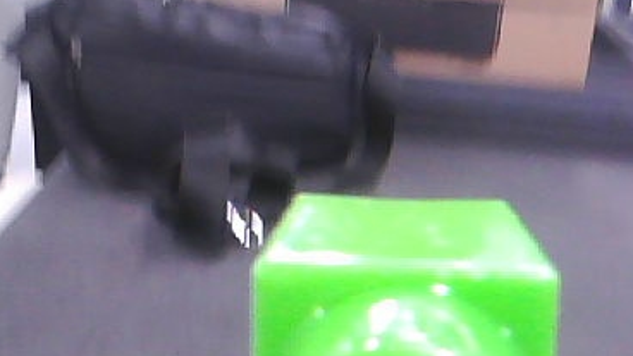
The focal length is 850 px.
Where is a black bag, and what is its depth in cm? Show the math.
Location: (202, 102)
Edges: (31, 91), (390, 148)
Span in the image = √((390 − 31)² + (148 − 91)²) = 363 px
Physical span ≈ 33.1 cm
Distance from the camera = focal length × physical span ÷ span in the image = 850 × 33.1 ÷ 363 = 77.5 cm
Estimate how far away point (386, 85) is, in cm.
82.2
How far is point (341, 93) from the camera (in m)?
0.82
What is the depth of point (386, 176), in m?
0.86
